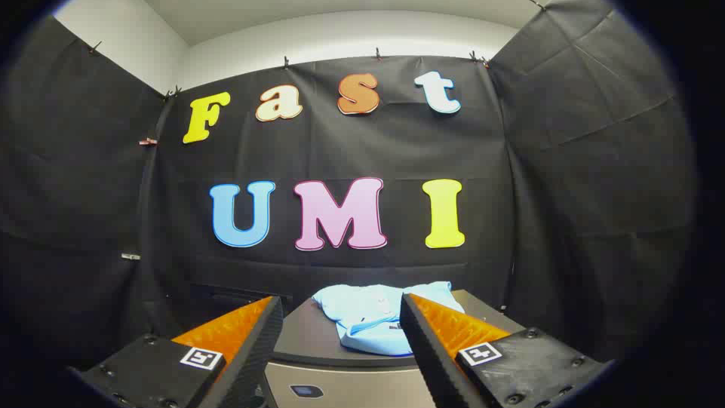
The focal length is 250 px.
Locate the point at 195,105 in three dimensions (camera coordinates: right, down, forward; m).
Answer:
(-0.972, -0.660, 1.102)

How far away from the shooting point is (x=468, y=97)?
98.6 cm

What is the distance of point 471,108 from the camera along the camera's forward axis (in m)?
0.97

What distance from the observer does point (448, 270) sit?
2.846 ft

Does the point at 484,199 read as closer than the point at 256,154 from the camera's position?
Yes

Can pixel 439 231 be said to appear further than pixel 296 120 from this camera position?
No

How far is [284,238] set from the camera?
934 millimetres

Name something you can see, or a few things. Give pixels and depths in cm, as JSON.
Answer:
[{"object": "black cloth wall", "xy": [335, 274], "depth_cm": 89.6}, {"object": "washing machine", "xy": [312, 342], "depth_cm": 31.2}, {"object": "light blue garment", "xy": [380, 323], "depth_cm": 34.2}]

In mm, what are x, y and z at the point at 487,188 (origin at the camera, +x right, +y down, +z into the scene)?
(508, -64, 909)

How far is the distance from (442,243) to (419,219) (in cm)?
14.1

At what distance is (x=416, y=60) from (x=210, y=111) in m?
1.15

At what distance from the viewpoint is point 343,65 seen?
1.09 metres

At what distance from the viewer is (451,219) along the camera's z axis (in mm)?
899

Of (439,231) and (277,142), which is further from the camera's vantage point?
(277,142)

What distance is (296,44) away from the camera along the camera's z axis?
1.60 meters

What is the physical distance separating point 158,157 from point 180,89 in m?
0.60

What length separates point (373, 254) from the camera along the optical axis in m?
0.90

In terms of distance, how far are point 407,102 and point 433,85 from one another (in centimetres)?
17.8
